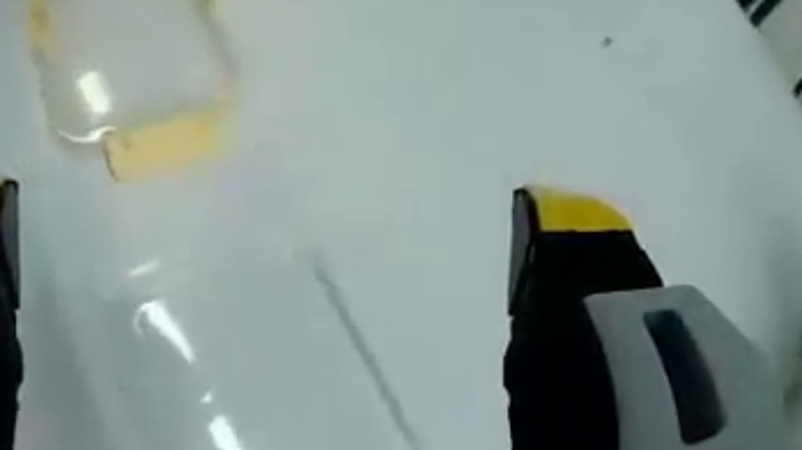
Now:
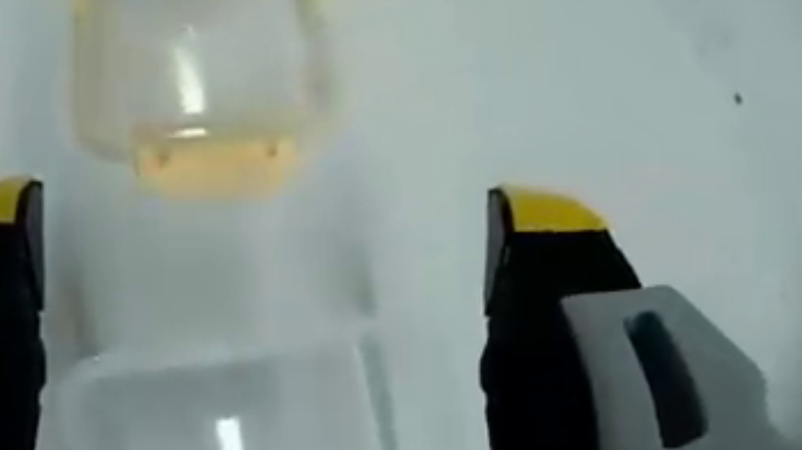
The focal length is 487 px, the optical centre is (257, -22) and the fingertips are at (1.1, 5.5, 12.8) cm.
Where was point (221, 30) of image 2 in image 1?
[147, 43]
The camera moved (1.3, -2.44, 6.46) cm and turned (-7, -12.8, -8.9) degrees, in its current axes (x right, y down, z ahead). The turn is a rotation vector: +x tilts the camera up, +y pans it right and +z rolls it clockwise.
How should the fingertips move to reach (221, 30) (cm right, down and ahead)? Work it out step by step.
In image 1: (147, 43)
Lens distortion: small
With the camera's turn undone = (147, 43) rotated by (7, 12.8, 8.9) degrees = (254, -27)
Shift in y = -27 - 30 = -57 px
Pixels from centre = -27 - (-22) = -5 px
Depth = (focal length · move down - pixels from centre · move ahead) / shift = (487 · (-2.44) - (-5) · 6.46) / (-57) = (-1188.28 - (-32.3)) / (-57) = -1155.98 / (-57) = 20.3 cm
Right of the camera = (x - centre x) · depth / focal length = (221 - 257) · 20.3 / 487 = -1.5 cm
Down from the camera = (y - centre y) · depth / focal length = (30 - (-22)) · 20.3 / 487 = 2.2 cm
Offset = (right, down, depth) - fingertips = (-1.5, 2.2, 20.3) - (1.1, 5.5, 12.8) = (-2.6, -3.3, 7.5) cm
Would the fingertips close on that exact spot? no
